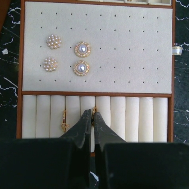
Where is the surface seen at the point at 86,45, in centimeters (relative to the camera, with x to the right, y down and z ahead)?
(-0.8, -4.7, 14.9)

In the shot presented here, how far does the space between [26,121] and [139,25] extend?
0.147 metres

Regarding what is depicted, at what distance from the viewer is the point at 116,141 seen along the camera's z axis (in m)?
0.081

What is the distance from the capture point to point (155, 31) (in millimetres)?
154

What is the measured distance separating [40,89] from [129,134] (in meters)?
0.099

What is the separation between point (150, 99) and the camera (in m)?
0.156

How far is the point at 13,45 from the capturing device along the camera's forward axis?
6.70 inches

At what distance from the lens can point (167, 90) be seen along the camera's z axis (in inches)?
6.08

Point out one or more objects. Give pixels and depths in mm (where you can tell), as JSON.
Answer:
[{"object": "removed brown tray", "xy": [97, 94], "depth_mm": 151}, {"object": "small gold ring", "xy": [94, 111]}]

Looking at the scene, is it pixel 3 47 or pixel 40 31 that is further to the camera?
pixel 3 47

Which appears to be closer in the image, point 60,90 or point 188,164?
point 188,164

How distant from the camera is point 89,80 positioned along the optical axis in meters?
0.151

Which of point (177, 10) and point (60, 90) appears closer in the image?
point (60, 90)

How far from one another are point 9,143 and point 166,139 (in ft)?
0.527

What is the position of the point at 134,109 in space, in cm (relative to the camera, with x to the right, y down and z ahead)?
(4.0, 1.5, 15.4)

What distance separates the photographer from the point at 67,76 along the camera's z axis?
15.0 cm

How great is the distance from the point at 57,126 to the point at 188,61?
0.167 m

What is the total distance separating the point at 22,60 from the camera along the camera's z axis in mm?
147
